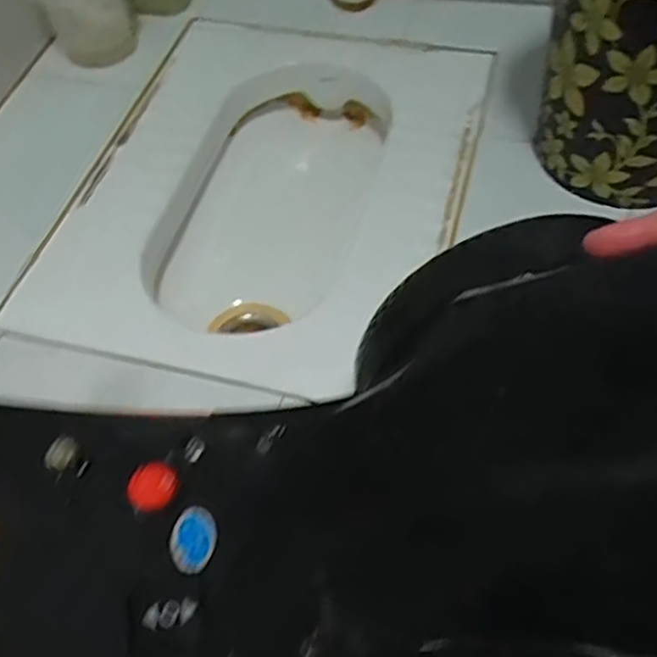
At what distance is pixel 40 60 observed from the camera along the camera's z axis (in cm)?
89.4

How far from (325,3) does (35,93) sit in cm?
41.9

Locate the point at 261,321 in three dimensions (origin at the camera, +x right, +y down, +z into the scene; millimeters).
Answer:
(-84, -8, 840)

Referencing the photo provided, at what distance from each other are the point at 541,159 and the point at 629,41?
0.666 ft

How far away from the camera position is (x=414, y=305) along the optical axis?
0.411 m

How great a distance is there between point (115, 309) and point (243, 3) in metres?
0.569

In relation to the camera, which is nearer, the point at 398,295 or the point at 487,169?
the point at 398,295

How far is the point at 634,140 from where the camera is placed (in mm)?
648

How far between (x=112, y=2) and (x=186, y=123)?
184 mm

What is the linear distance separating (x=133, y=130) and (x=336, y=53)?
0.280 metres

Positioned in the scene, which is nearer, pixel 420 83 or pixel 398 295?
pixel 398 295

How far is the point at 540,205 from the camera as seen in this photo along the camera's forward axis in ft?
2.601

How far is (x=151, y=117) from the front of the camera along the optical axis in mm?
851

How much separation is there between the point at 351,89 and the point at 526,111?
0.813 ft

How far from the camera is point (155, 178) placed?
773 mm

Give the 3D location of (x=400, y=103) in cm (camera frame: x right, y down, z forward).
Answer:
(9.4, -29.5, 88.5)

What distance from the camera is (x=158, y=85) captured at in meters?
0.882

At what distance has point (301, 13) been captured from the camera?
3.249ft

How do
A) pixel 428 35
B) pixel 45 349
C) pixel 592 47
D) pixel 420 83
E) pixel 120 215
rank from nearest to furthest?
pixel 592 47
pixel 45 349
pixel 120 215
pixel 420 83
pixel 428 35

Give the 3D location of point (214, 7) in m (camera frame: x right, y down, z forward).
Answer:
(-0.174, -0.490, 1.032)

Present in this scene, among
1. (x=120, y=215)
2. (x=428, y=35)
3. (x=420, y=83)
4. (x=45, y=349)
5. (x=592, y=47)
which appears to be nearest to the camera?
(x=592, y=47)

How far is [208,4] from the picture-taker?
1.033 m

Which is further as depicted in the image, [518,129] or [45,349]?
[518,129]
